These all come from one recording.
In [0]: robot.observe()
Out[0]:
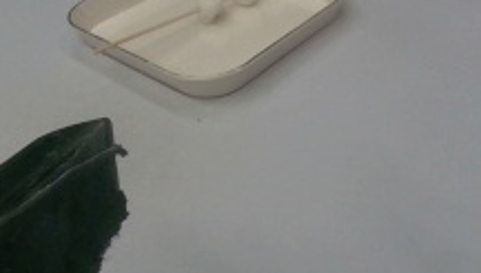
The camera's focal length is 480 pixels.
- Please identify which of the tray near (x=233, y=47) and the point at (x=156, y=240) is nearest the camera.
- the point at (x=156, y=240)
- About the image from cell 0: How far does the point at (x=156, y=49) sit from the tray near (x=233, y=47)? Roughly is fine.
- approx. 5 centimeters
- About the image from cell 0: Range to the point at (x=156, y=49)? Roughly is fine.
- approx. 32 centimeters
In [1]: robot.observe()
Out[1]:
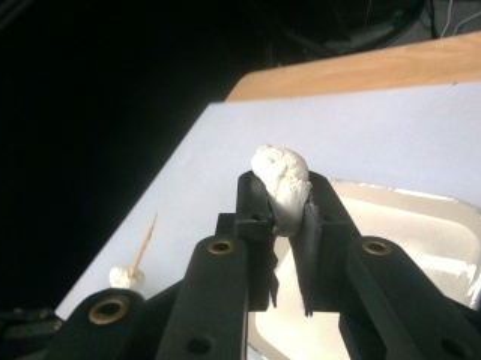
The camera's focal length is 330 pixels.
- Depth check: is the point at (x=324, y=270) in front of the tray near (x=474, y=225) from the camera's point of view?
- yes
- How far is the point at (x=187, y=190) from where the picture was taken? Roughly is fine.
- approx. 46 centimeters
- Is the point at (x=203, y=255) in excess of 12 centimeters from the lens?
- no
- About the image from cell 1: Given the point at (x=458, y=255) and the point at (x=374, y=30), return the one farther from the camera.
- the point at (x=374, y=30)
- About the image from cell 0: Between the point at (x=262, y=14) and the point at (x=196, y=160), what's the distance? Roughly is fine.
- approx. 14 centimeters
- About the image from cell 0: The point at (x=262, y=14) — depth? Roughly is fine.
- approx. 34 centimeters
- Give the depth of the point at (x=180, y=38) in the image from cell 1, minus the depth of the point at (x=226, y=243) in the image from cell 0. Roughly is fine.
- 90 centimeters
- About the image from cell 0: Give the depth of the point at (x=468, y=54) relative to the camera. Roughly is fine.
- approx. 28 centimeters
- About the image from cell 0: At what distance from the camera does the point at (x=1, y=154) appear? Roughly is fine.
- approx. 26 centimeters
